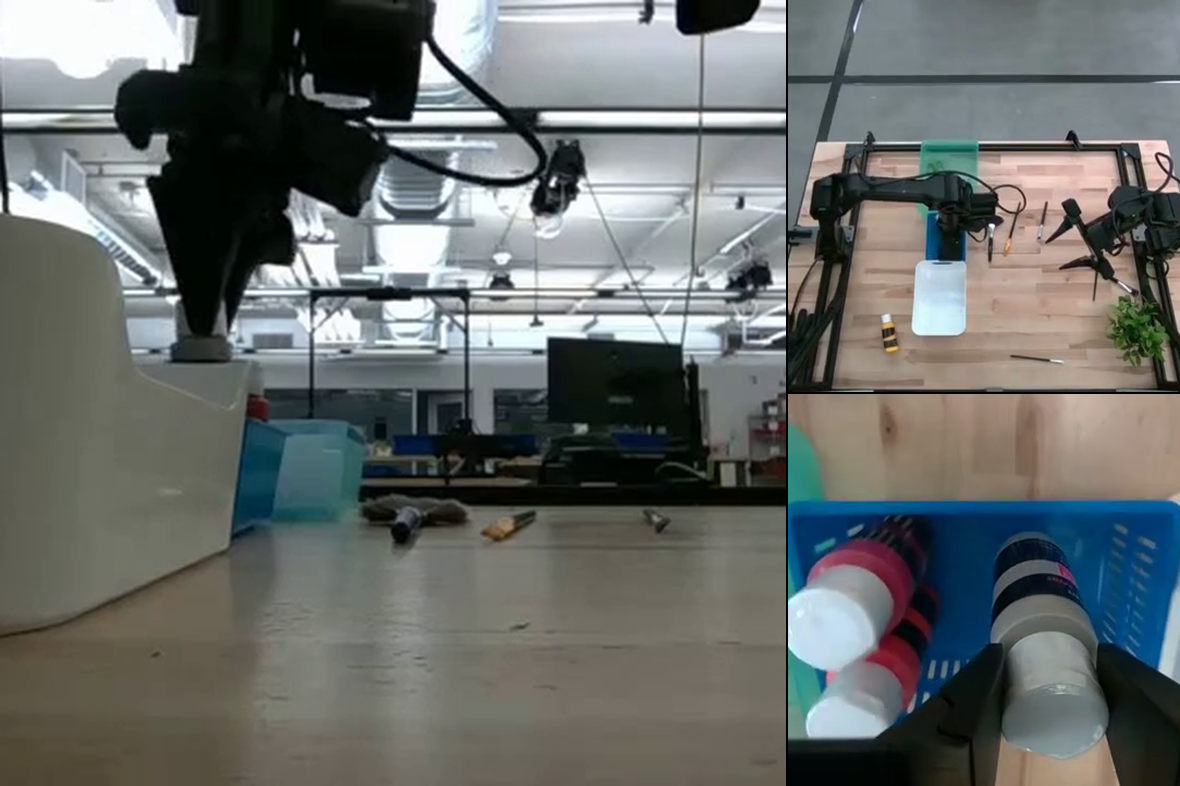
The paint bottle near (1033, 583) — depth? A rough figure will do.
That's 0.12 m.
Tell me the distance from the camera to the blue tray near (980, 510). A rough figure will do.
0.14 m or so.
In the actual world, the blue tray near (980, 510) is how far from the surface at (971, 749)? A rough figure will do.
Straight line: 0.09 m.
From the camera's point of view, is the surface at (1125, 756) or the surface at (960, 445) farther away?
Farther: the surface at (960, 445)
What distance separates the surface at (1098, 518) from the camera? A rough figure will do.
Close to 0.19 m.
